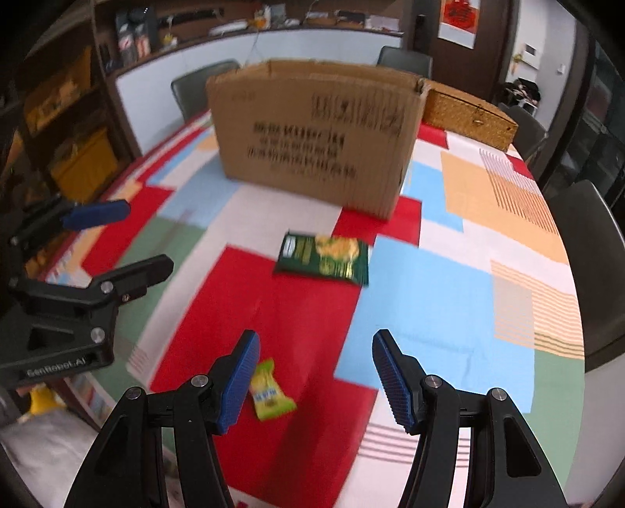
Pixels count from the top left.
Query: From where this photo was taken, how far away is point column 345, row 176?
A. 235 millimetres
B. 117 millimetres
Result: A.
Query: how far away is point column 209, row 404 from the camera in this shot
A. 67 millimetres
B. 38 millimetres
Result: A.
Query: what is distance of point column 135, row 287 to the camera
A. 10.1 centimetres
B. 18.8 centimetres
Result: A.
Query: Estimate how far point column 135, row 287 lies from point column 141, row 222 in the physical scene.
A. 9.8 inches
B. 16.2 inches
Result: A.
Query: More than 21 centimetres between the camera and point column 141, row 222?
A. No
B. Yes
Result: B.
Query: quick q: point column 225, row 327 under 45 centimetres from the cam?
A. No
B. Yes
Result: B.
